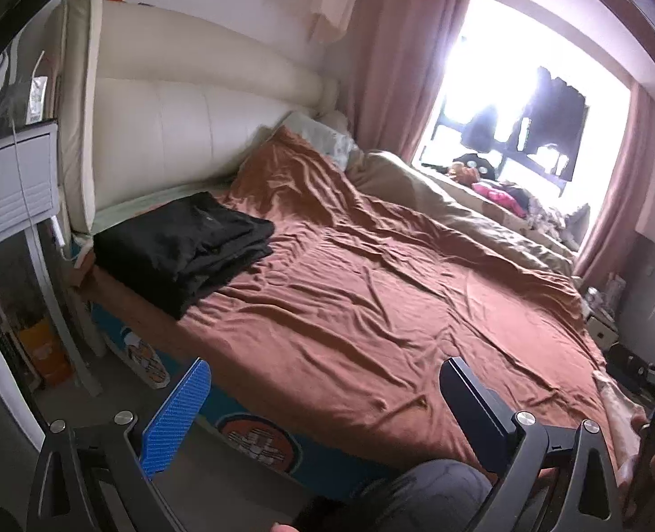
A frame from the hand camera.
Can you tell how far the bed at pixel (388,307) is from the camera? 59 centimeters
Could you check which is nearer to the camera, pixel (309,45) or pixel (397,299)? Pixel (397,299)
closer to camera: the headboard at pixel (177,132) or pixel (378,421)? Pixel (378,421)
What depth does the camera see pixel (426,144) at? 214 centimeters
Determine whether pixel (268,255) is positioned farther from the camera than pixel (368,329). Yes
Can you tell how far pixel (320,168) is from the camera? 108 centimeters
